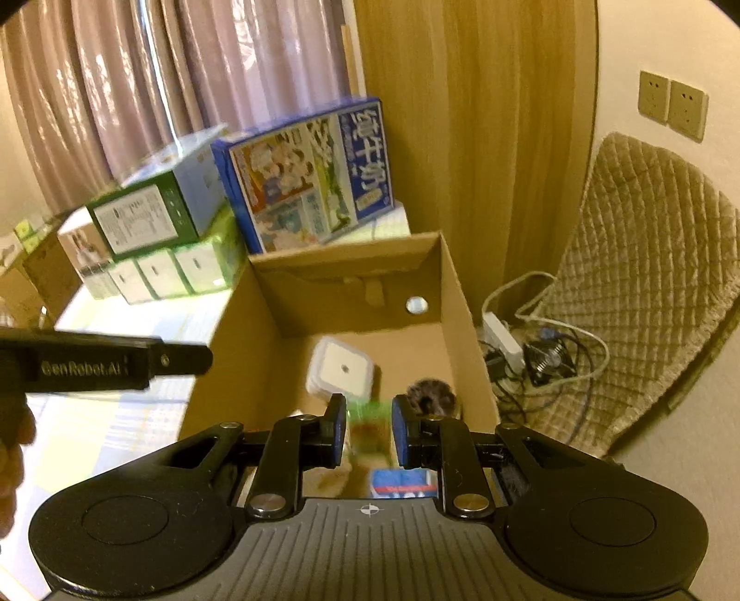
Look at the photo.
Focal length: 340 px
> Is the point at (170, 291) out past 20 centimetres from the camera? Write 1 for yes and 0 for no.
1
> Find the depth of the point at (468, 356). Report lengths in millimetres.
Approximately 272 millimetres
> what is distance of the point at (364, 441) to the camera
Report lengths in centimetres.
Approximately 32.9 centimetres
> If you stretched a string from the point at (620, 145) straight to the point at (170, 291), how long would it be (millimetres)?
Approximately 870 millimetres
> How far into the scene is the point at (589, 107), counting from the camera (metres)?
Approximately 0.535 metres
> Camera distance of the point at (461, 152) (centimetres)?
Approximately 62.7 centimetres
